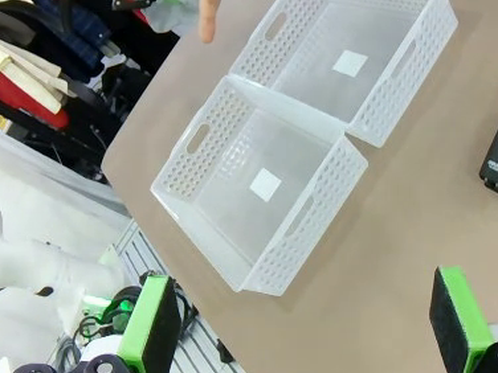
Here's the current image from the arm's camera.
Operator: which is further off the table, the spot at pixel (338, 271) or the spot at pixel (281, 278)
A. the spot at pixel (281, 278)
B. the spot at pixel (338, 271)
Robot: A.
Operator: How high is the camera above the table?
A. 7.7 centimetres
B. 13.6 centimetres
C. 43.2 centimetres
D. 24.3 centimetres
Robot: C.
